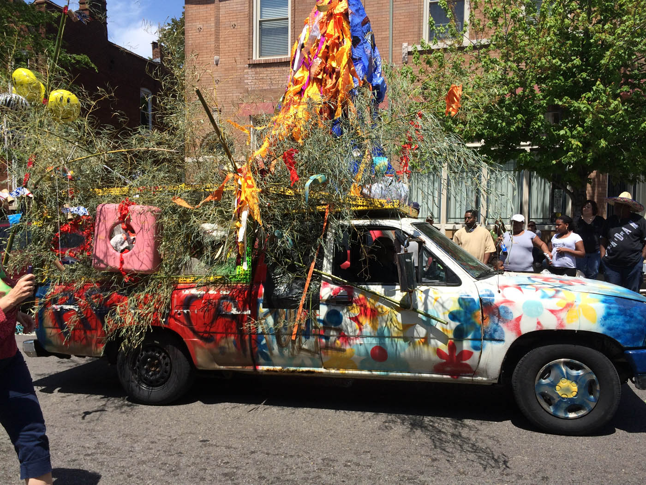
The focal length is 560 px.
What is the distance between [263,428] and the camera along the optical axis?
473 cm

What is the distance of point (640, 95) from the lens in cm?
930

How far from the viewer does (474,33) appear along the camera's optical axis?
11594 mm

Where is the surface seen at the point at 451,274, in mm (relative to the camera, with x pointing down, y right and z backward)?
(266, 1074, -4695)

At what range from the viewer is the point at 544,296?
4.51 meters

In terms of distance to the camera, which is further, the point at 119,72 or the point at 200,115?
the point at 119,72

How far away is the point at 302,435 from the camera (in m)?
4.56

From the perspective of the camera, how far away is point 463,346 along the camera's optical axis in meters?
4.58

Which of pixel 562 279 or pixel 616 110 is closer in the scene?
pixel 562 279

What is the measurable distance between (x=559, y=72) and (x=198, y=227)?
297 inches

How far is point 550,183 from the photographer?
1248cm

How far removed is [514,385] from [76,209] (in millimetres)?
4084

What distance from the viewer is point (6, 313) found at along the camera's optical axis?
3.08 metres

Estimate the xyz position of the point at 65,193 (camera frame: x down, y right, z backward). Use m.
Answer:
(-0.46, -2.38, -5.20)

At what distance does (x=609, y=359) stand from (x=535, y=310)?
701 millimetres

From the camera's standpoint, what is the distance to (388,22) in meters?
13.3

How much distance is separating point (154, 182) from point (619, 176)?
27.9ft

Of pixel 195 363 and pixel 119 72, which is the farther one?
pixel 119 72

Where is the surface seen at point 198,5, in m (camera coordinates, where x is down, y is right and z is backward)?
(-6.36, -3.34, -15.09)

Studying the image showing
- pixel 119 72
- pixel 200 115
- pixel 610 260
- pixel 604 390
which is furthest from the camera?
pixel 119 72

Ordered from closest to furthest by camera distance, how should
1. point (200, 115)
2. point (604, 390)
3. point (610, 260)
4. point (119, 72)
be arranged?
1. point (604, 390)
2. point (200, 115)
3. point (610, 260)
4. point (119, 72)

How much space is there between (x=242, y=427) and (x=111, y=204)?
2.26 m

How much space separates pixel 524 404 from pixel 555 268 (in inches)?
162
